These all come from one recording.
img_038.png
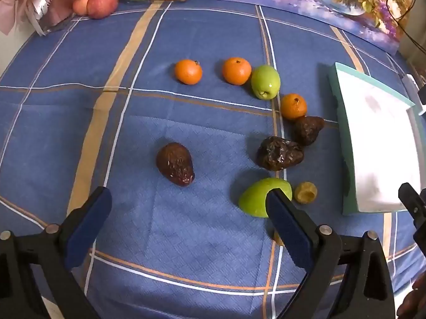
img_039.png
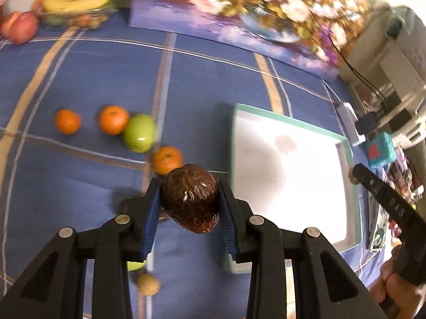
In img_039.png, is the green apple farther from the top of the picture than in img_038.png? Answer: Yes.
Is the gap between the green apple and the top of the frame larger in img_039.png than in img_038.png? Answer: Yes.
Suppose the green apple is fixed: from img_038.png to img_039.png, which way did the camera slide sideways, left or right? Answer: Right.
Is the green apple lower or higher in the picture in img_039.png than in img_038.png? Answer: Lower.
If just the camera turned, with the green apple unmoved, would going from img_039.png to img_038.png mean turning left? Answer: Yes.
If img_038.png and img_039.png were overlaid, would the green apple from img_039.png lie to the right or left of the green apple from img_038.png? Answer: Left.
